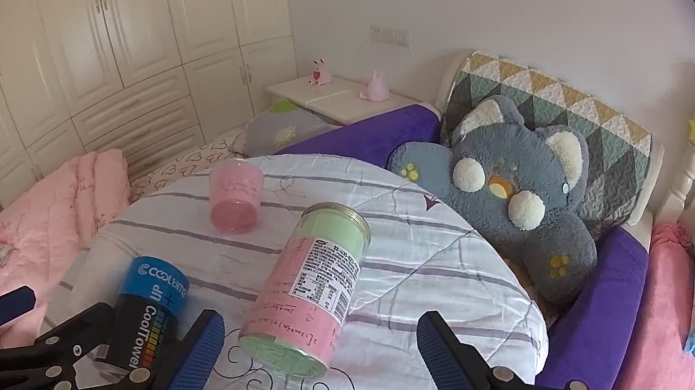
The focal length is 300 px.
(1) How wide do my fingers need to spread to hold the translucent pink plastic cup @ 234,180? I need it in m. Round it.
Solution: 0.06 m
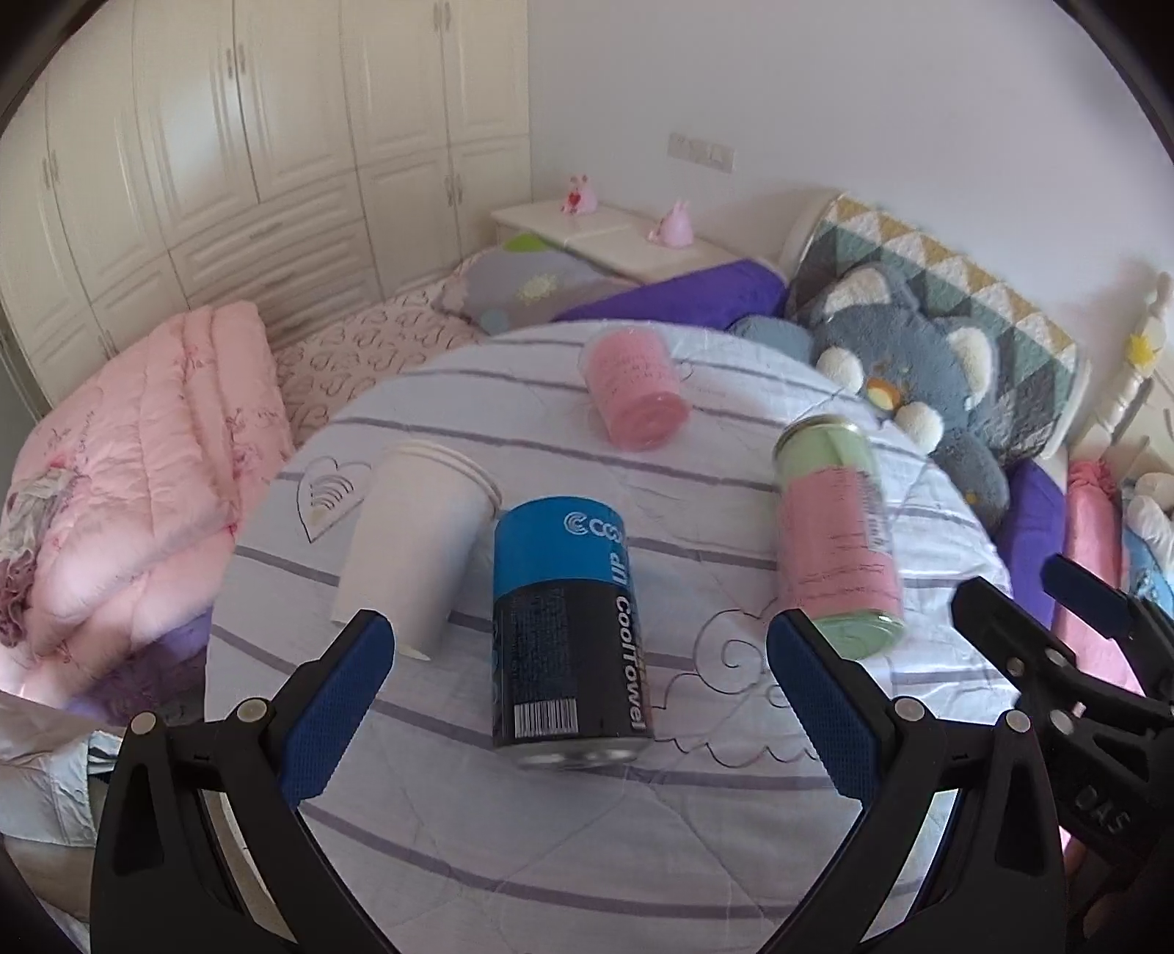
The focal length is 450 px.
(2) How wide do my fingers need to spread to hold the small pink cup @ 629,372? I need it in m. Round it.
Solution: 0.06 m
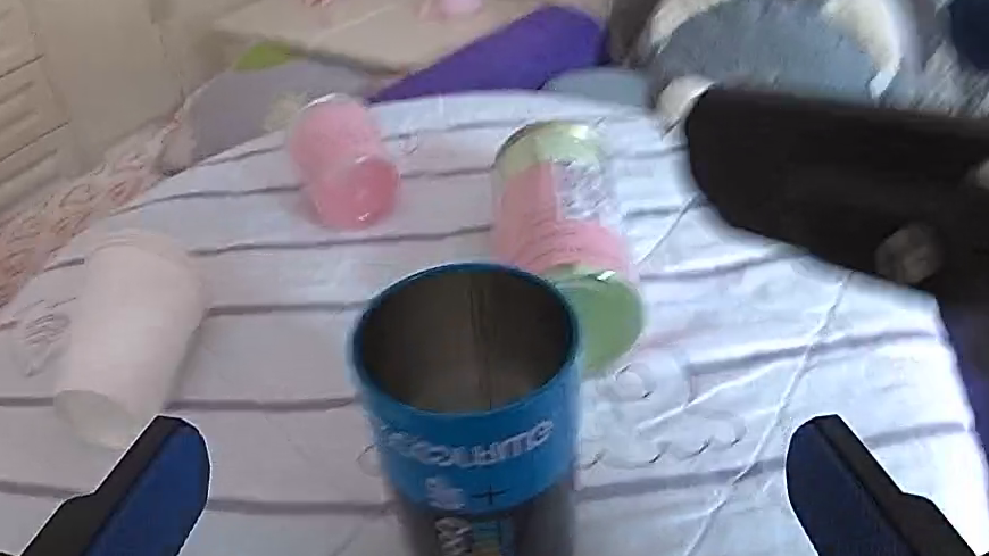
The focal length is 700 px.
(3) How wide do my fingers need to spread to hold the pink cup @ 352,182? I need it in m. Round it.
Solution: 0.05 m
